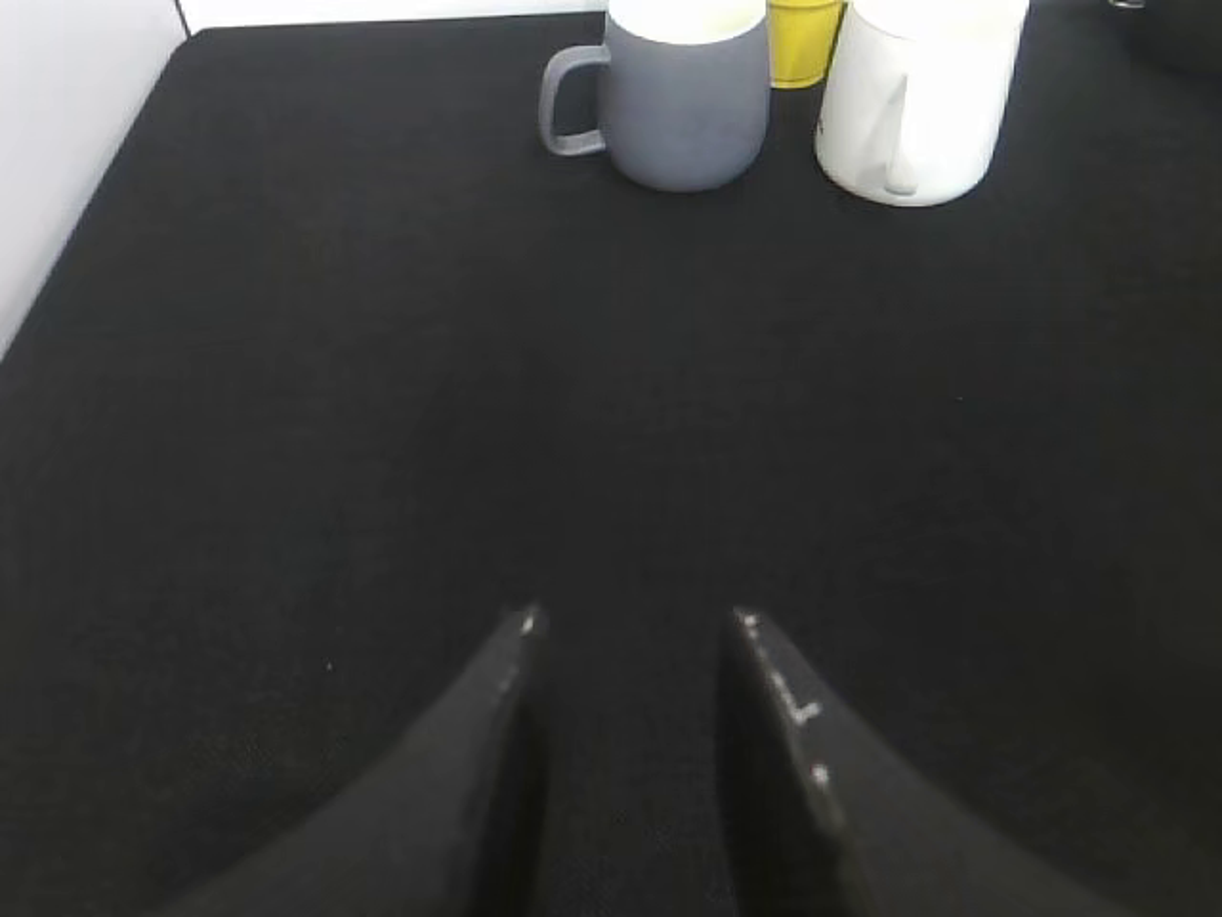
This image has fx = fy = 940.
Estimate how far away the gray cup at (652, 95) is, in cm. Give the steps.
Actual span ≈ 11.4 cm
Edge pixels: (541, 91), (768, 100)
Apparent span = √((768 − 541)² + (100 − 91)²) = 227 px
Distance = focal length × actual span / apparent span = 940 × 11.4 / 227 = 47.2 cm
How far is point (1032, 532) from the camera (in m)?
0.340
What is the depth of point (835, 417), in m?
0.379
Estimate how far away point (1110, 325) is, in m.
0.412
